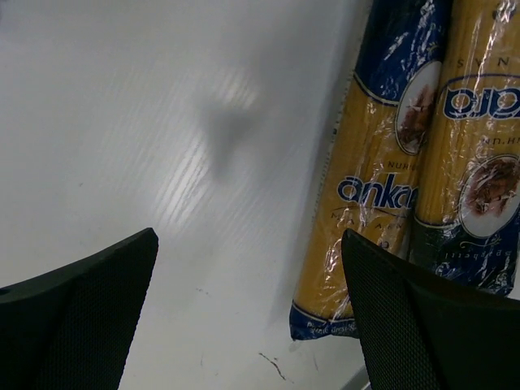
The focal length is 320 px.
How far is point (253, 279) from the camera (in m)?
0.264
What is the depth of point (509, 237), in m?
0.205
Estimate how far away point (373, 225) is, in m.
0.214
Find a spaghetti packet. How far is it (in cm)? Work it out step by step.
Pixel: (369, 191)
Edge pixels: (331, 158), (416, 181)
Size in pixels = √((416 − 331)² + (181 − 158)²) = 88 px
Physical size ≈ 5.9 cm
Distance = focal length × physical size ÷ size in pixels = 320 × 5.9 ÷ 88 = 21.5 cm
